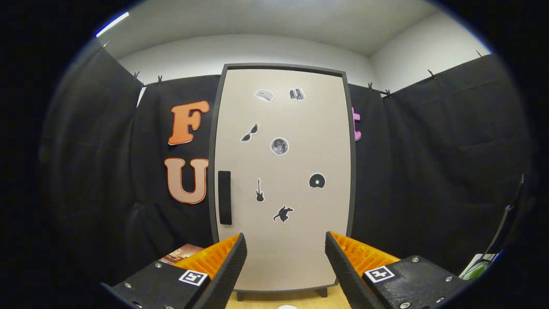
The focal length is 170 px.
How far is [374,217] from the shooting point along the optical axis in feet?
3.28

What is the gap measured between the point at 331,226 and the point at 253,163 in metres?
0.27

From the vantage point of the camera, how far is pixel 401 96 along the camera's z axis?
2.785 ft

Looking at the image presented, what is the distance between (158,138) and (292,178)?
3.491 feet

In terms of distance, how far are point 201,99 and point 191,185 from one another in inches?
25.55

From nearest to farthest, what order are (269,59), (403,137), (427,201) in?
1. (427,201)
2. (403,137)
3. (269,59)

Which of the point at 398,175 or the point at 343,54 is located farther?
the point at 343,54

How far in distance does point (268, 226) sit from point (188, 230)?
0.88 meters

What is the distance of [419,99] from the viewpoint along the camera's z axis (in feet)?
2.30

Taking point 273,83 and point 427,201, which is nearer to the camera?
point 273,83

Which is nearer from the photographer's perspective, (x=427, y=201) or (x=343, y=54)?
(x=427, y=201)

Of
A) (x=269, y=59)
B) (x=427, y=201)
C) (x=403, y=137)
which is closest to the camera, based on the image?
(x=427, y=201)

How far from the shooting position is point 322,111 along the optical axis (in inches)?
15.96

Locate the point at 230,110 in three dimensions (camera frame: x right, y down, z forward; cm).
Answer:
(-10.7, -12.1, 38.4)

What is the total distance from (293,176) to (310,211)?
0.355 feet

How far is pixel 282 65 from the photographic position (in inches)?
15.92

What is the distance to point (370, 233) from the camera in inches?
39.05

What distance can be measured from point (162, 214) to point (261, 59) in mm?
1784

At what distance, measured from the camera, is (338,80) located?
42.3cm

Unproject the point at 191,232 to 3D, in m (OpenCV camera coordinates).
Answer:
(-0.565, 0.581, 0.922)

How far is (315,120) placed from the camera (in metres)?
0.40

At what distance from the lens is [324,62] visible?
1595 mm

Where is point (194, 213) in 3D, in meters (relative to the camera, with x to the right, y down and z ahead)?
(-0.523, 0.422, 0.943)
